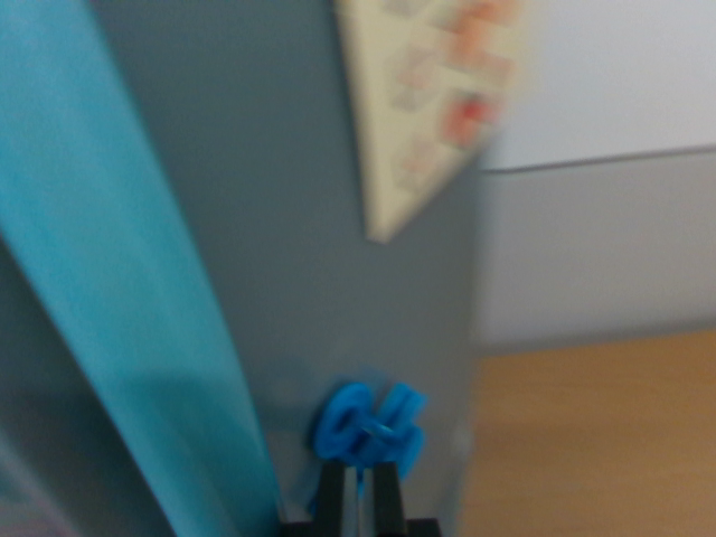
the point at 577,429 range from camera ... 0.53m
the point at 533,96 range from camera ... 0.43m
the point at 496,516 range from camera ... 0.48m
